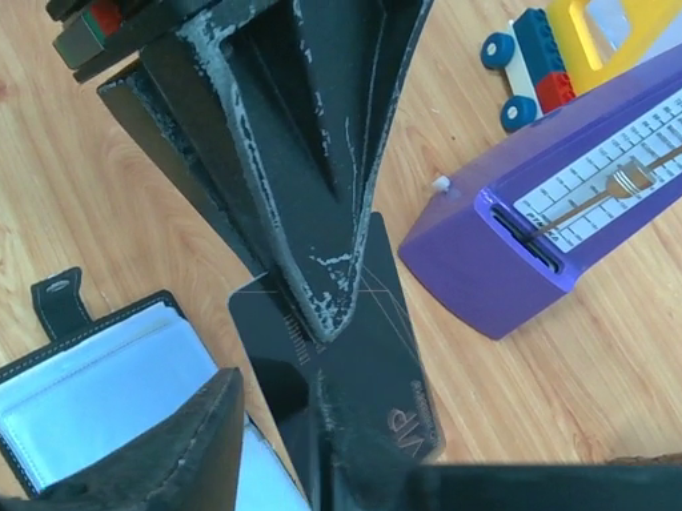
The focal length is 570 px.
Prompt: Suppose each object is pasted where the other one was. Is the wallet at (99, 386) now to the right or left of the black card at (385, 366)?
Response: right

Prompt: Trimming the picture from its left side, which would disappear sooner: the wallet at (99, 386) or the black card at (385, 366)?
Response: the wallet

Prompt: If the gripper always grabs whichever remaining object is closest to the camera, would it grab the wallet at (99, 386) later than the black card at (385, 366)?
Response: yes

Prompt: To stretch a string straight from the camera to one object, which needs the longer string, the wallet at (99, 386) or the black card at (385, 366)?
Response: the wallet

